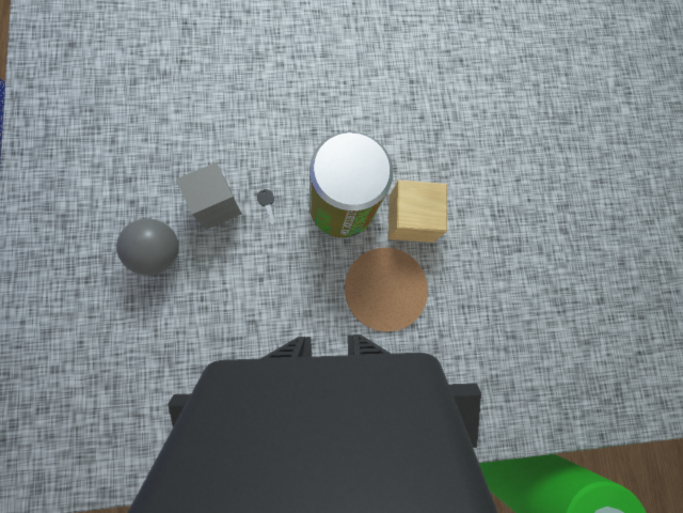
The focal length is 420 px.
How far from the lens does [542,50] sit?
53.0cm

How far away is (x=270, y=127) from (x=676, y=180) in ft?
1.628

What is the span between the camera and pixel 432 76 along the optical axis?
0.511 m

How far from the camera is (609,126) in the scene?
1.697ft

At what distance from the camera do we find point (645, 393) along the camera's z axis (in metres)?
0.458

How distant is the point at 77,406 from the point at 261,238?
24.5 cm

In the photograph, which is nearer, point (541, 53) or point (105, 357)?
point (105, 357)

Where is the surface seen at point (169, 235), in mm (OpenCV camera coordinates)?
(-169, -20, 407)

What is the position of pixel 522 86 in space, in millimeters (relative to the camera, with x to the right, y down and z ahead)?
(225, -212, 518)

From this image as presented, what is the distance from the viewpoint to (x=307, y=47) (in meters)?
0.504

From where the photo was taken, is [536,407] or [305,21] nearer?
[536,407]

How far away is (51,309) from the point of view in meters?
0.425

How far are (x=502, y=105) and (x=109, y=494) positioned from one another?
59.8 centimetres

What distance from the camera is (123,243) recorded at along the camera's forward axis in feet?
1.282

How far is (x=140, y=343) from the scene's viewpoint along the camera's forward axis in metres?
0.426

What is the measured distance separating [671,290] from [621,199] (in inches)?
4.67

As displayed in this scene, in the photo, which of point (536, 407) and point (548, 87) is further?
point (548, 87)
